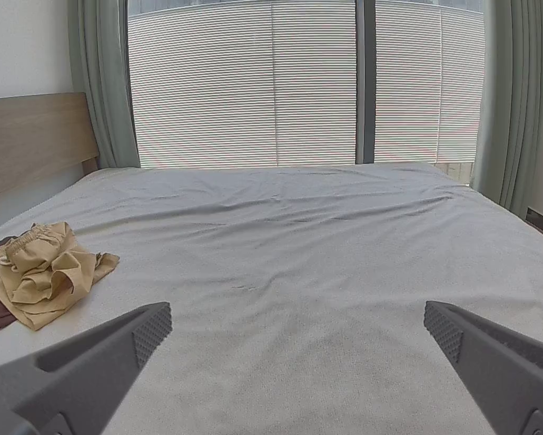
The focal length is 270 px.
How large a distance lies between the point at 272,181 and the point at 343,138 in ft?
2.00

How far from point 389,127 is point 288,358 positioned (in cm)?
137.0

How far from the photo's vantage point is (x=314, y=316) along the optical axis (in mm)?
494

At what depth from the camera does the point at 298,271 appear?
2.040 ft

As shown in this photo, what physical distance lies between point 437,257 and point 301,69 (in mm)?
1246

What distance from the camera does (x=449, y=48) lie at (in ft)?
3.84

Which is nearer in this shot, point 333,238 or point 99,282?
point 99,282

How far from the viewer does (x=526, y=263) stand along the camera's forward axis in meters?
0.51

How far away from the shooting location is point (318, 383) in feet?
1.22

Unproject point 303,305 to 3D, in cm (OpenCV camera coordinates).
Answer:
(5.9, 17.0, 52.0)

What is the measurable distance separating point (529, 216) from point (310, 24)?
1873 mm

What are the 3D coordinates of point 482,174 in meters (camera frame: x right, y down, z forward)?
(1.224, -0.206, 1.305)

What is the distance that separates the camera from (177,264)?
669mm

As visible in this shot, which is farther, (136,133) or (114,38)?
(136,133)

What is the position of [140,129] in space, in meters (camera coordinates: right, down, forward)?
(-0.828, -0.519, 1.559)

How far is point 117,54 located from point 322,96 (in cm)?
120.7

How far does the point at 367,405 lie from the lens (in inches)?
12.78

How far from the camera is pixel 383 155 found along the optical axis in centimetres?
145.4

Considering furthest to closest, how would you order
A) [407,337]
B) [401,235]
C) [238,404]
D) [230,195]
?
[230,195] → [401,235] → [407,337] → [238,404]

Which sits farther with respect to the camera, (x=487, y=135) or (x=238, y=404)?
(x=487, y=135)

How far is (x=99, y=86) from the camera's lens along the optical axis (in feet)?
4.30

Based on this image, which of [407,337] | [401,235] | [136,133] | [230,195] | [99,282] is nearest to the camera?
[407,337]

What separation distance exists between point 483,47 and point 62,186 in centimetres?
255.4
